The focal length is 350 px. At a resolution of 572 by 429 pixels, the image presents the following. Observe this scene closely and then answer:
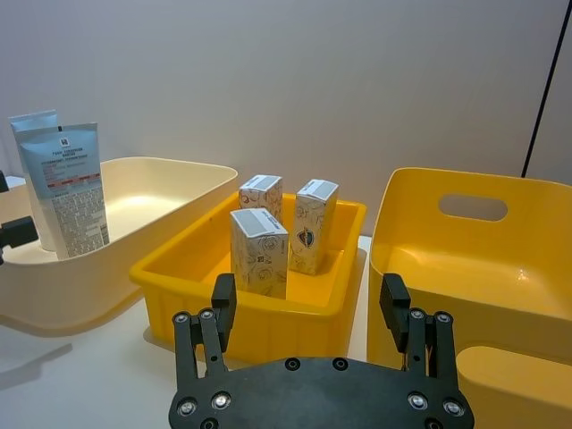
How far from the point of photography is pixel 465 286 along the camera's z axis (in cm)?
41.5

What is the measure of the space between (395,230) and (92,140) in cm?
37.8

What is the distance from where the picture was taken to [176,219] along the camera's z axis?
1.325 feet

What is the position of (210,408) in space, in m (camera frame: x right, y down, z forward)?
(-0.022, 0.057, 0.102)

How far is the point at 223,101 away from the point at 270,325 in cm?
39.3

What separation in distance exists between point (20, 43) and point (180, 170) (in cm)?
39.7

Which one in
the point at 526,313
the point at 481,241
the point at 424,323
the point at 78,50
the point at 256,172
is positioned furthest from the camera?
the point at 78,50

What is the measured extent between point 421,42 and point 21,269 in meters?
0.48

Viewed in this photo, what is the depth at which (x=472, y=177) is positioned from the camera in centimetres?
43.1

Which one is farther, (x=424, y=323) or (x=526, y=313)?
(x=526, y=313)

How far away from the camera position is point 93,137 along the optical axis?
1.192 feet

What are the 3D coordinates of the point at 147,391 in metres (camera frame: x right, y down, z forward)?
(-0.109, 0.137, 0.269)

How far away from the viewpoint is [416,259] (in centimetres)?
46.8

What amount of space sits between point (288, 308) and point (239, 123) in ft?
1.22

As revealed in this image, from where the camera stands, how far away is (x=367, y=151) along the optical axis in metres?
0.49

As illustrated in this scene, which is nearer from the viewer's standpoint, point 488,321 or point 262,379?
point 262,379

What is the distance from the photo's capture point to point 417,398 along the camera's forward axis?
106 mm

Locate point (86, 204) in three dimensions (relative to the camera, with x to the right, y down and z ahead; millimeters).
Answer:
(-213, -11, 369)

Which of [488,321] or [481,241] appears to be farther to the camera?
[481,241]

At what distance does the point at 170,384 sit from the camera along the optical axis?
10.82 inches

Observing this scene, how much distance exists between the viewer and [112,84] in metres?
0.61

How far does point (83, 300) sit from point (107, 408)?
103mm

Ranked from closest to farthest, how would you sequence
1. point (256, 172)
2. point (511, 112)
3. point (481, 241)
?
point (511, 112)
point (481, 241)
point (256, 172)
